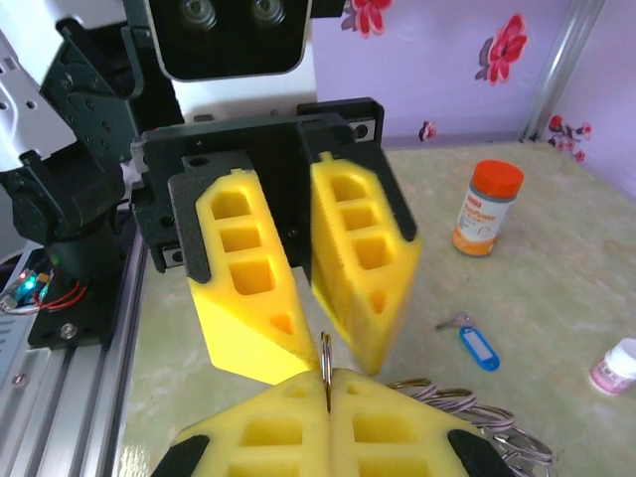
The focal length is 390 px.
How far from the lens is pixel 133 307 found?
0.398 meters

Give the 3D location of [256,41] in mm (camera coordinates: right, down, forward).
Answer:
(-20, -62, 120)

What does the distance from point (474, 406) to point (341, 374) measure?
0.967 feet

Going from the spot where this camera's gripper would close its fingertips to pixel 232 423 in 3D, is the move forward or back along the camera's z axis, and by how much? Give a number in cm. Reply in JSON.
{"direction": "back", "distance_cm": 2.5}

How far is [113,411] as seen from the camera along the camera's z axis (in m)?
0.316

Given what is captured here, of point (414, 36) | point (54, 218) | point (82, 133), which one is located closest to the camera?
point (82, 133)

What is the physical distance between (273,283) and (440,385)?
0.965 ft

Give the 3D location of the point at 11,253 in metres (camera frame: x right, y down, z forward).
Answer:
(-0.357, 0.017, 0.441)

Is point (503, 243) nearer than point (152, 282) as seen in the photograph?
No

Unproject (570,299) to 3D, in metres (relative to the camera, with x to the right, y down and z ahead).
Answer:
(0.282, 0.068, 0.432)

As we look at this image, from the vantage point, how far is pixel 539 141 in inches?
31.60

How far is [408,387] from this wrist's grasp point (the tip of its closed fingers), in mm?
275

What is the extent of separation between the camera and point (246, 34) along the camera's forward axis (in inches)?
4.64

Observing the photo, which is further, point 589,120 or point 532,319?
point 589,120

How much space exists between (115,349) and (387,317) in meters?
0.338

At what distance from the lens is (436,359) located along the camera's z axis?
1.193 feet

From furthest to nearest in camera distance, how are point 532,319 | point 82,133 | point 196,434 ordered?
point 532,319 → point 82,133 → point 196,434

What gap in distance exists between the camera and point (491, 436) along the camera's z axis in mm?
311

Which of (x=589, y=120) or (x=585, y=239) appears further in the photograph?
(x=589, y=120)

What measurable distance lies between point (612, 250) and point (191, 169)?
0.569 m

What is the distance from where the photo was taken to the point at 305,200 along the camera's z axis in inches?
5.56

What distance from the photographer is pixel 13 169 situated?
0.983ft

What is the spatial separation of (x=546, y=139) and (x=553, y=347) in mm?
563

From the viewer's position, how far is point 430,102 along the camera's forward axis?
0.736m

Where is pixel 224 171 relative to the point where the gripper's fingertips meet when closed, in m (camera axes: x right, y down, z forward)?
(-0.032, -0.057, 0.027)

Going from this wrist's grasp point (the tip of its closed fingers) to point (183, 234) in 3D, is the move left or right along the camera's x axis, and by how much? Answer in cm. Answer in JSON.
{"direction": "left", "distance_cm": 3.9}

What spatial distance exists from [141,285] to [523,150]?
67.5 centimetres
